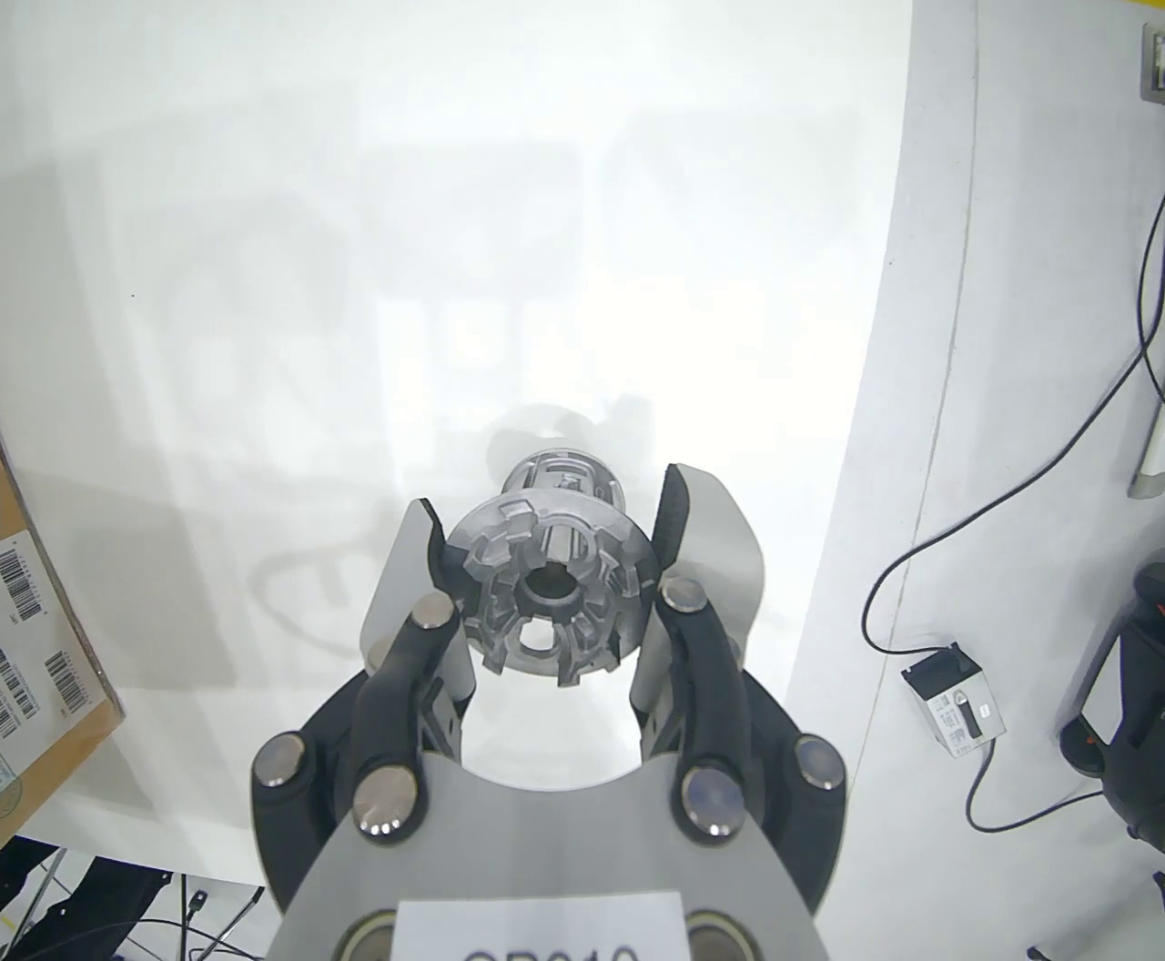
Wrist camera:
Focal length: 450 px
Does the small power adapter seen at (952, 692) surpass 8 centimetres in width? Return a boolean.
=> True
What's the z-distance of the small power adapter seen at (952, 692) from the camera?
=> About 81.2 centimetres.
